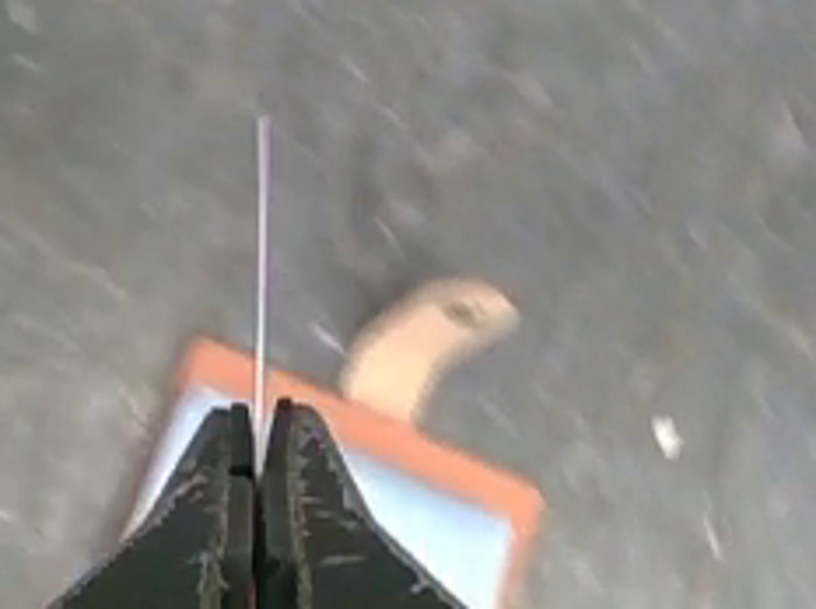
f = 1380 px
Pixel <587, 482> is 0.0 cm above the work surface.
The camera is 33.6 cm above the work surface.
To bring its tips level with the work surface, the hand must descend 19.3 cm.
